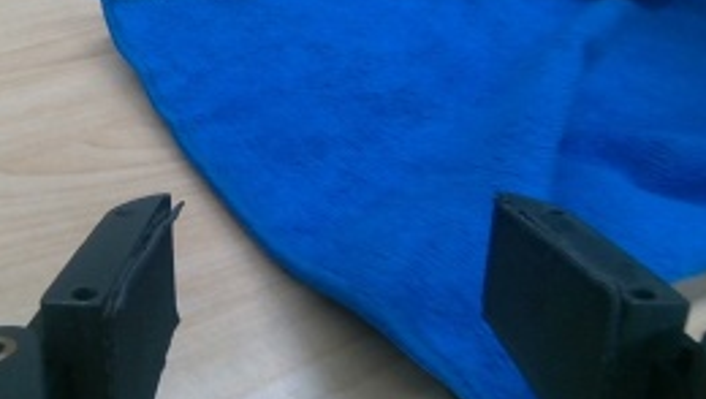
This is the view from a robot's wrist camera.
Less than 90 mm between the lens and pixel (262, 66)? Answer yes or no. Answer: No
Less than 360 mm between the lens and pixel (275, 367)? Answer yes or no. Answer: Yes
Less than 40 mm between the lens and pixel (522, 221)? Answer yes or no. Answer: No
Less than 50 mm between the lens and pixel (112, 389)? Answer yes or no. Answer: No
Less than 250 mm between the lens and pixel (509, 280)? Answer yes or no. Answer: Yes
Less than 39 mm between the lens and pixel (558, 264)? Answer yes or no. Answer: No
